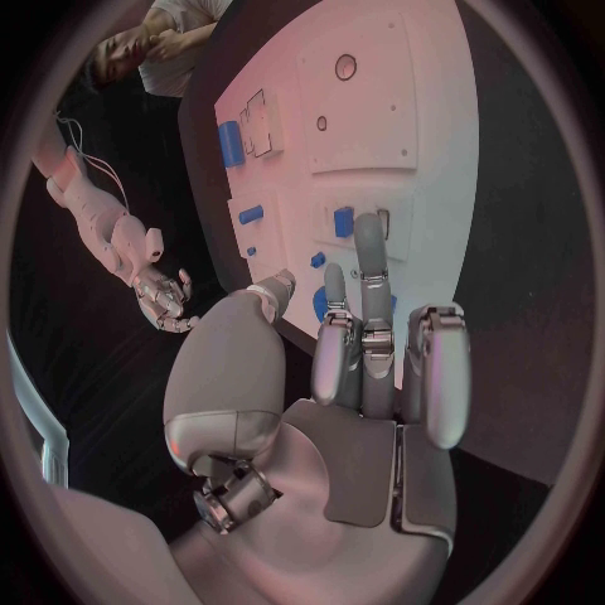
1. Quick one: depth of the board seen at x=430, y=140 (centimeters)?
8.9
2. please estimate depth for the point at x=184, y=228
I need it in centimeters.
76.5
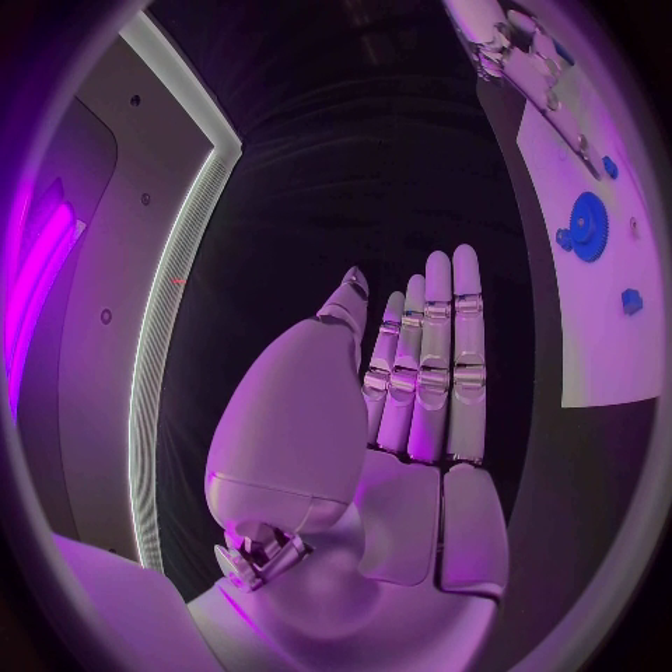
3. Quick one: depth of the point at x=378, y=206 (centimeters)?
69.9
4. please estimate depth for the point at x=497, y=385
I need it in centimeters.
42.1
